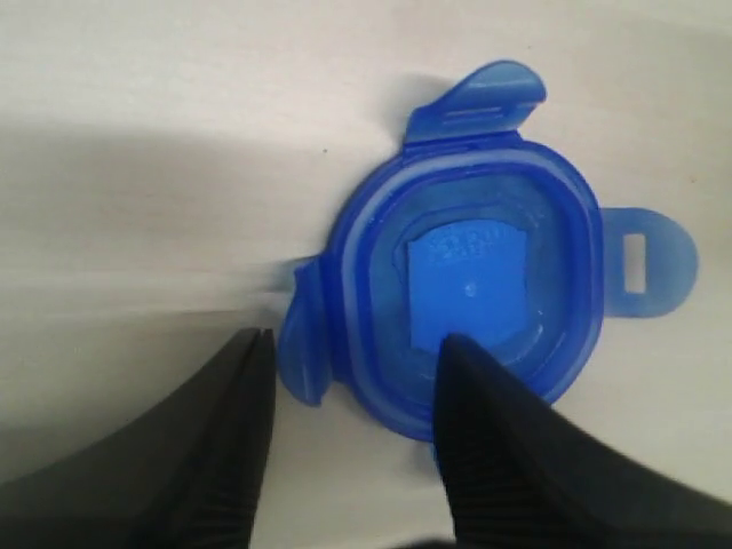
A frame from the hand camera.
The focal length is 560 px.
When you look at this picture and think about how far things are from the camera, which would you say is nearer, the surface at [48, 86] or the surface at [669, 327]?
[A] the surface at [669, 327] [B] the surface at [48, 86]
B

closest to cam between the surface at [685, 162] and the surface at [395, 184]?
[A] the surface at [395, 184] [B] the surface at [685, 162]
A

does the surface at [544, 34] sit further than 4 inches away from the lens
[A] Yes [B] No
A

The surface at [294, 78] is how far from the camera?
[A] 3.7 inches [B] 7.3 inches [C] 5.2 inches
C

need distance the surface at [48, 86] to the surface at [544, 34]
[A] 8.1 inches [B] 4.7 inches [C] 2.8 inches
B

